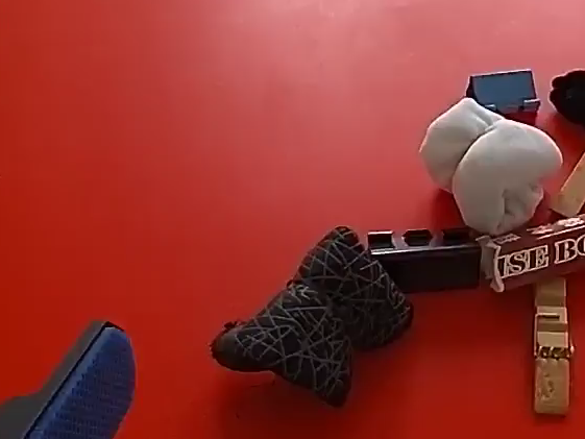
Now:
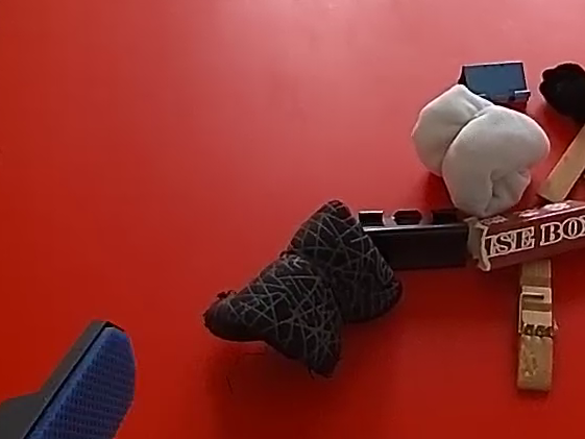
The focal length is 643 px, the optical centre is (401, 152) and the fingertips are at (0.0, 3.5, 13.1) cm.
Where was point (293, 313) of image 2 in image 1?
[302, 345]
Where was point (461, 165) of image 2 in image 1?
[471, 182]
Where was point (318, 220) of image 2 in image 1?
[325, 247]
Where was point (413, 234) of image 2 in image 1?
[424, 256]
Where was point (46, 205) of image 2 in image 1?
[45, 228]
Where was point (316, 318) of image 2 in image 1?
[325, 349]
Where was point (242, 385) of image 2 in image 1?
[251, 416]
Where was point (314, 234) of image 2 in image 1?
[321, 262]
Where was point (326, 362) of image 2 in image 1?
[338, 392]
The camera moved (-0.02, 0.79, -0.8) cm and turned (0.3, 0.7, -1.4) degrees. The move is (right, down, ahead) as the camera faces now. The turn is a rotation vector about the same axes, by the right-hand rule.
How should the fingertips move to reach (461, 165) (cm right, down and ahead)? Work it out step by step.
Same point in image 1: (471, 182)
Lens distortion: small
Corrected for the turn = (471, 182) rotated by (-0.3, -0.7, 1.4) degrees = (462, 187)
Parallax in y = 187 - 165 = 22 px
Pixels from centre = 187 - 152 = 35 px
Depth = (focal length * move down - pixels from centre * move ahead) / parallax = (643 * 0.79 - 35 * (-0.8)) / 22 = (507.97 - (-28)) / 22 = 535.97 / 22 = 24.4 cm
Right of the camera = (x - centre x) * depth / focal length = (461 - 401) * 24.4 / 643 = 2.3 cm
Down from the camera = (y - centre y) * depth / focal length = (165 - 152) * 24.4 / 643 = 0.5 cm
Offset = (right, down, depth) - fingertips = (2.3, 0.5, 24.4) - (0.0, 3.5, 13.1) = (2.3, -3.0, 11.3) cm
Is that point where the fingertips would close? no
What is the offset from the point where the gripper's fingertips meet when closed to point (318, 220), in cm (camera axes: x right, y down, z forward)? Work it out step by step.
Same point in image 1: (325, 247)
Lens distortion: small
Corrected for the turn = (325, 247) rotated by (-0.3, -0.7, 1.4) degrees = (315, 249)
Parallax in y = 249 - 220 = 29 px
Pixels from centre = 249 - 152 = 97 px
Depth = (focal length * move down - pixels from centre * move ahead) / parallax = (643 * 0.79 - 97 * (-0.8)) / 29 = (507.97 - (-77.6)) / 29 = 585.57 / 29 = 20.2 cm
Right of the camera = (x - centre x) * depth / focal length = (318 - 401) * 20.2 / 643 = -2.6 cm
Down from the camera = (y - centre y) * depth / focal length = (220 - 152) * 20.2 / 643 = 2.1 cm
Offset = (right, down, depth) - fingertips = (-2.6, 2.1, 20.2) - (0.0, 3.5, 13.1) = (-2.6, -1.4, 7.1) cm
Is that point where the fingertips would close? no
